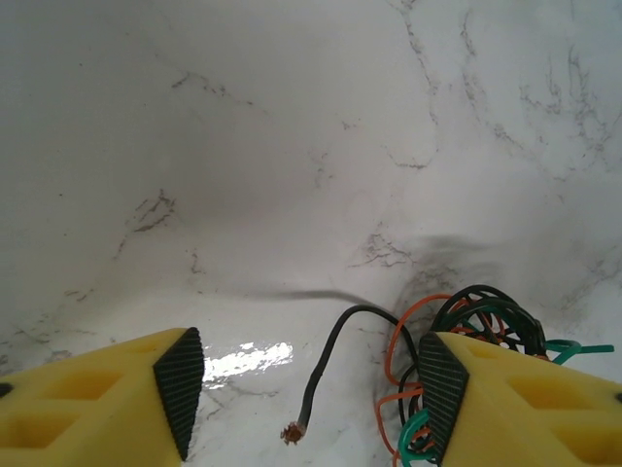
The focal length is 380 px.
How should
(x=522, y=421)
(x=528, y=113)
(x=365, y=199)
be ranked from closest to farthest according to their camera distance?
(x=522, y=421) → (x=365, y=199) → (x=528, y=113)

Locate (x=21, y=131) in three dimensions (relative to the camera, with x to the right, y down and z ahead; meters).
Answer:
(-0.066, -0.023, 0.086)

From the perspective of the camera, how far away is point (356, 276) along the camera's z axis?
0.495 feet

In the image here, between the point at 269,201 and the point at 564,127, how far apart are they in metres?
0.20

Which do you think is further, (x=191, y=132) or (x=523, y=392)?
(x=191, y=132)

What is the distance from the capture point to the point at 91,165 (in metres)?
0.09

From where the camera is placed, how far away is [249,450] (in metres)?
0.14

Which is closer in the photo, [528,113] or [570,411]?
[570,411]

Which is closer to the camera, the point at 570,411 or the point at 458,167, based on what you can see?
the point at 570,411

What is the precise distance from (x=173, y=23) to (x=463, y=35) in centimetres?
12.6

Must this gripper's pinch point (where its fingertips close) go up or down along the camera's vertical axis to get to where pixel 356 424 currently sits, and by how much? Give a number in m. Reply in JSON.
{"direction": "down", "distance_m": 0.054}

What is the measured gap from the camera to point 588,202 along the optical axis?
0.27m

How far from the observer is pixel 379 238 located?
0.15 m

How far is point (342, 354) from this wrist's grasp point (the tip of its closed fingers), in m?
0.06

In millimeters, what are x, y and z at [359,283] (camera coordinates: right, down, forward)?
(20, 20, 152)

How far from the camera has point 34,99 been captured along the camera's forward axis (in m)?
0.09

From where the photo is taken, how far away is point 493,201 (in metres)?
0.20

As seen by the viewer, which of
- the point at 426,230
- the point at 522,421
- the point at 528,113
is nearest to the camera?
the point at 522,421

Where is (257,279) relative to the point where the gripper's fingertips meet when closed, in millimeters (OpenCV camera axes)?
(-18, -14, 31)

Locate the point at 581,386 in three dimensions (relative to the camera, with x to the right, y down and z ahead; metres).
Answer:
(0.048, 0.027, 0.066)

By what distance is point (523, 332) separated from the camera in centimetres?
15.6

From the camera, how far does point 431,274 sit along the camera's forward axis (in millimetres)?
177

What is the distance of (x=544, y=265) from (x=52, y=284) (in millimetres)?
262

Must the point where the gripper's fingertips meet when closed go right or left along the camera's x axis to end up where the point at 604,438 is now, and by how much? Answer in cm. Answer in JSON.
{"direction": "right", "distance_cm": 4.4}

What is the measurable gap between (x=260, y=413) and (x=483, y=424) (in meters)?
0.09

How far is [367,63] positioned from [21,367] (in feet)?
0.46

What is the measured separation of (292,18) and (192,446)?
14.0cm
